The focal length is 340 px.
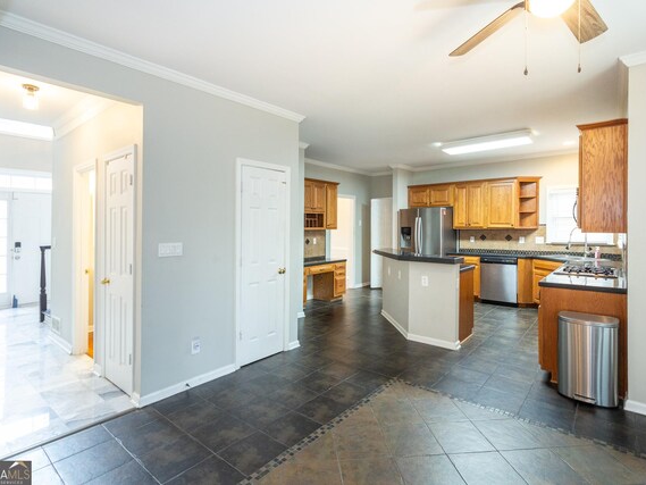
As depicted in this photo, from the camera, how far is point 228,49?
260 cm

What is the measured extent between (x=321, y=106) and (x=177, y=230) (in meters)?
2.05

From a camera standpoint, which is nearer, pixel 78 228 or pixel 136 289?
pixel 136 289

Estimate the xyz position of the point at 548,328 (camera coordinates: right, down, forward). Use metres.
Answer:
(2.11, 0.81, 3.22)

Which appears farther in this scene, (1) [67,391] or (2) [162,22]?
(1) [67,391]

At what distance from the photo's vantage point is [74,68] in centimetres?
246

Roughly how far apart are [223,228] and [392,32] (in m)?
2.20

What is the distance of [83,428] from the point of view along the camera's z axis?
8.12 feet

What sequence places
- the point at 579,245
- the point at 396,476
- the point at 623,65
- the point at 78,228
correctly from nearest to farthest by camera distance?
the point at 396,476 → the point at 623,65 → the point at 78,228 → the point at 579,245

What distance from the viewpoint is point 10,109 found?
3816 mm

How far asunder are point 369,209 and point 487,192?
2.74m

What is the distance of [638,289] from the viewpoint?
104 inches

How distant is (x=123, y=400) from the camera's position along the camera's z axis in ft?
9.52

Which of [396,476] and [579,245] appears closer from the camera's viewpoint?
[396,476]

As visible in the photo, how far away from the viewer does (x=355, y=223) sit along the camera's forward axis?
27.0 feet

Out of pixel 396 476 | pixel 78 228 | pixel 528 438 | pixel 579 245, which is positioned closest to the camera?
pixel 396 476

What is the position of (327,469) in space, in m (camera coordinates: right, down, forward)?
(0.03, 1.34, 2.03)

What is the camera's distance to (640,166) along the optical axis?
104 inches

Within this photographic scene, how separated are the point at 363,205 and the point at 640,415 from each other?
251 inches

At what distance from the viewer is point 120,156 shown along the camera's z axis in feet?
10.0

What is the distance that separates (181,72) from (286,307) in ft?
8.58

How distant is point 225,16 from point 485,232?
6.36 metres

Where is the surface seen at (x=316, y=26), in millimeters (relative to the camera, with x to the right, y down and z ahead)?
(-46, -1452, 2316)
